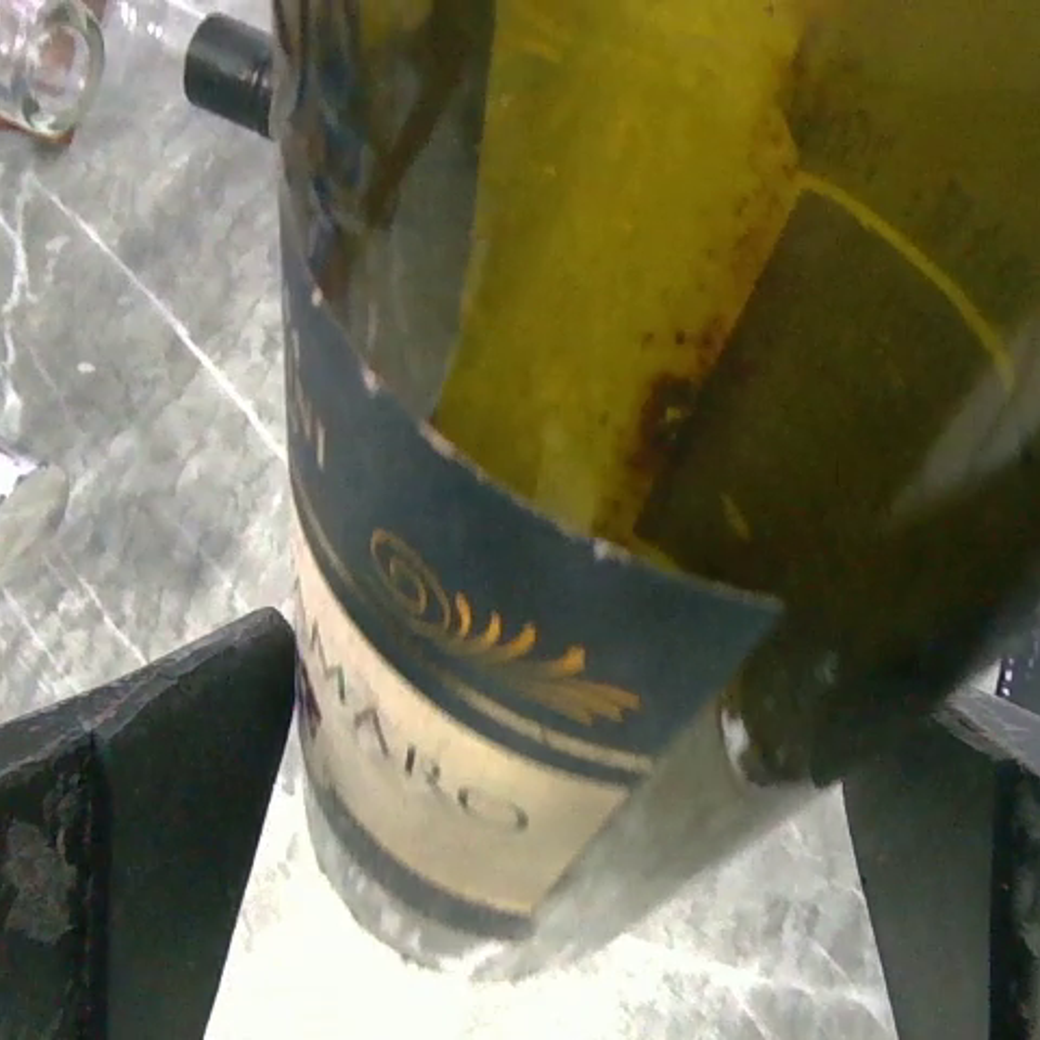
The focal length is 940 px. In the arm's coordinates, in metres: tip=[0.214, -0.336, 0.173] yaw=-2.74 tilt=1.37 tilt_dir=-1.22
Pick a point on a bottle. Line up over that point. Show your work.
Bottle: at (657, 406)
Going straight down, the gripper lands at: (448, 811)
Offset right in the image ≈ -0.011 m (as if seen from straight overhead; perspective puts the point's pixel right of the landing spot)
Offset up in the image ≈ -0.016 m (as if seen from straight overhead; perspective puts the point's pixel above the landing spot)
Image right, in the arm's axes = (cos(yaw), sin(yaw)) = (cos(-2.74), sin(-2.74)) = (-0.920, -0.391)
Image up, in the arm's axes = (-sin(yaw), cos(yaw)) = (0.391, -0.920)
Move = offset right × image right + offset up × image up = -0.011 × (-0.920, -0.391) + (-0.016) × (0.391, -0.920) = (0.004, 0.019) m
Target = tip + move = (0.214, -0.336) + (0.004, 0.019) = (0.218, -0.317) m
Length of the move = √(0.004² + 0.019²) = 0.019 m
Lined up already (within 0.02 m)? 0.019 < 0.02, so yes
